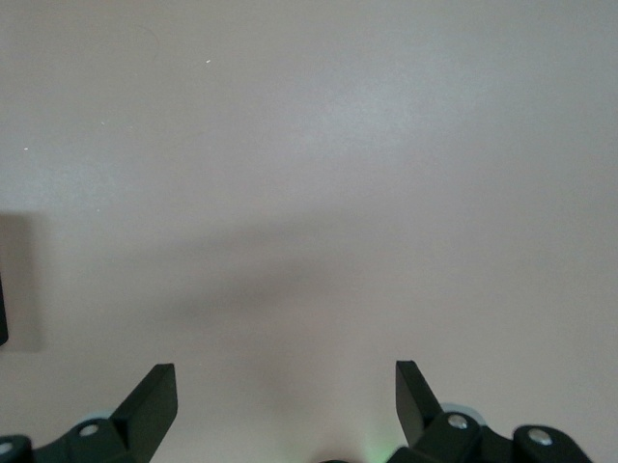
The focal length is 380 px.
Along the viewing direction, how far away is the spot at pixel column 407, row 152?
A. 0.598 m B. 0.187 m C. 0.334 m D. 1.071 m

A. 0.598 m

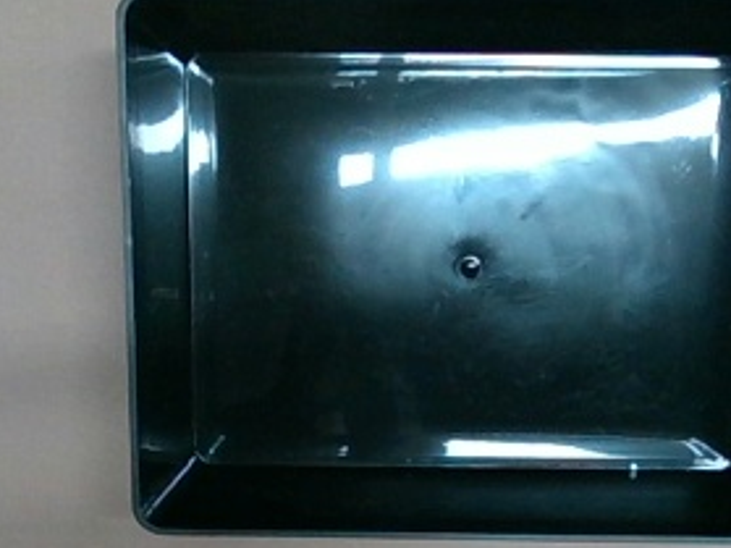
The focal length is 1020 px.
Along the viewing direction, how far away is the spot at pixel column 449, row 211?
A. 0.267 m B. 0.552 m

B. 0.552 m

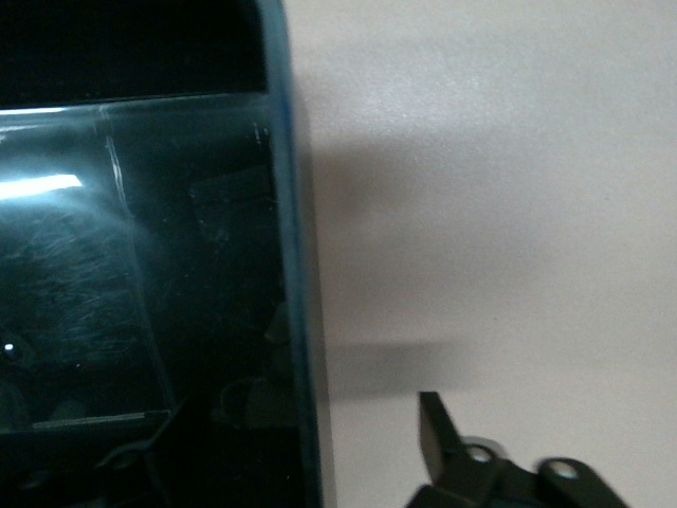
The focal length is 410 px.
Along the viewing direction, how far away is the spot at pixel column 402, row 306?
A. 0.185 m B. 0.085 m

A. 0.185 m

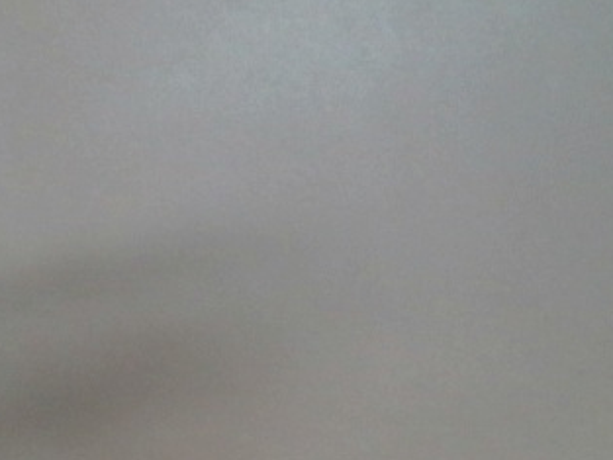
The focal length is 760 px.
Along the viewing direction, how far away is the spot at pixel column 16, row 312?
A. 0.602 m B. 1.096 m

A. 0.602 m

